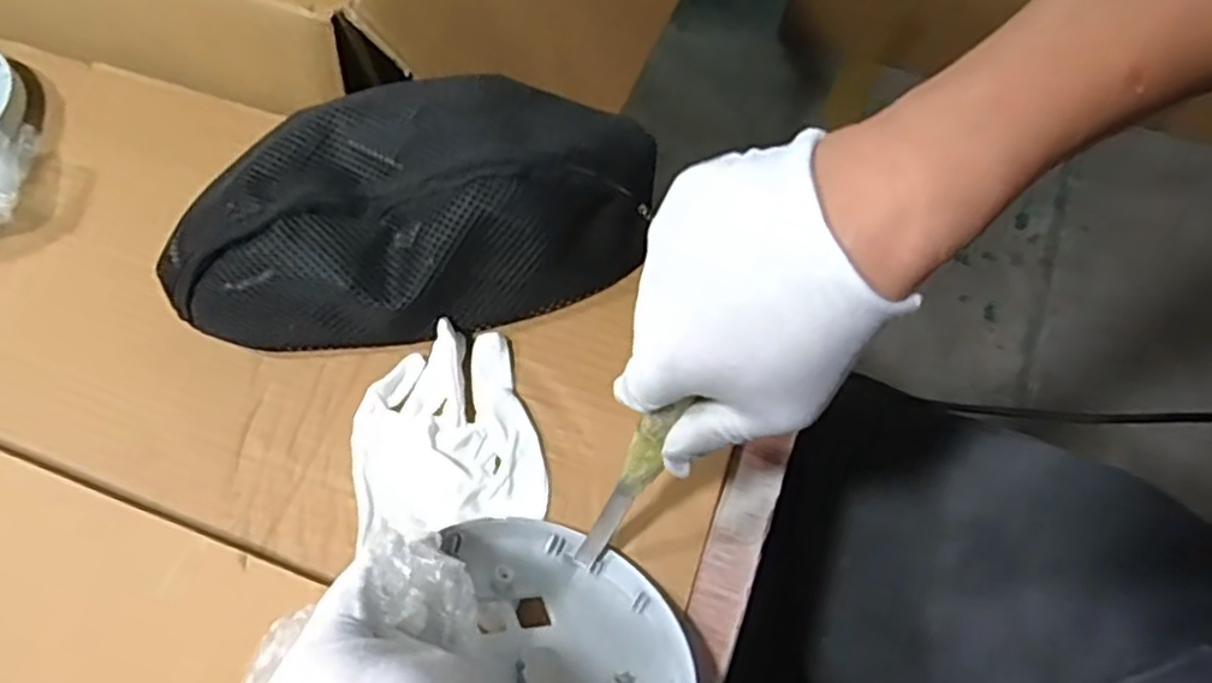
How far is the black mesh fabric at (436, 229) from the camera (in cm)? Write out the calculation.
Edge pixels: (165, 245), (653, 191)
Real size ≈ 27.6 cm
Size in pixels = sqrt((653 - 165)^2 + (245 - 191)^2) = 491 px
Focal length ≈ 780 px
Depth = focal length * real size / size in pixels = 780 * 27.6 / 491 = 43.8 cm
